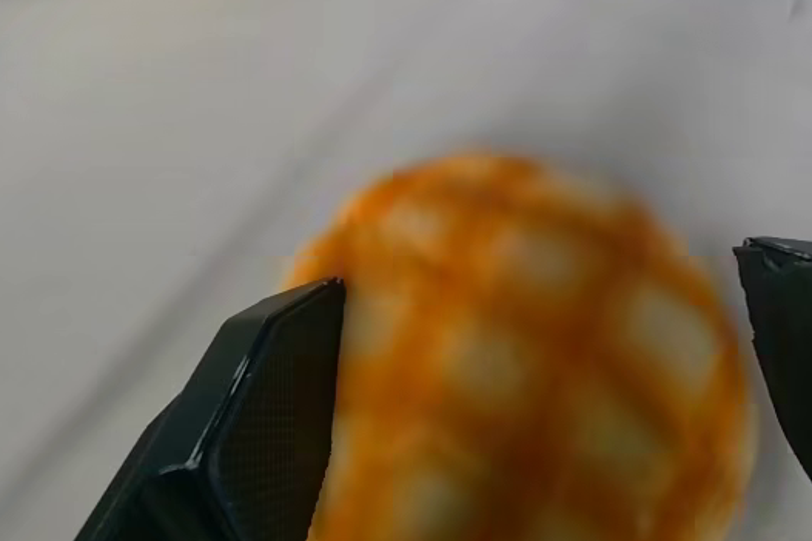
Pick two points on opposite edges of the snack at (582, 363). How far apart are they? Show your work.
Real size ≈ 6.1 cm
Edges: (339, 373), (741, 358)
Size in the image = √((741 - 339)² + (373 - 358)²) = 402 px
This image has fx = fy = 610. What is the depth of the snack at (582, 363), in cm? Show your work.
Depth = focal length × real size / size in the image = 610 × 6.1 / 402 = 9.3 cm
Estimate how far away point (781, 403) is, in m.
0.08
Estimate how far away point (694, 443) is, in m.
0.09
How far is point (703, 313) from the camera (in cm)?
9.2
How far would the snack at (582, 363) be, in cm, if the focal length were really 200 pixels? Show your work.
Depth = focal length × real size / size in the image = 200 × 6.1 / 402 = 3.0 cm
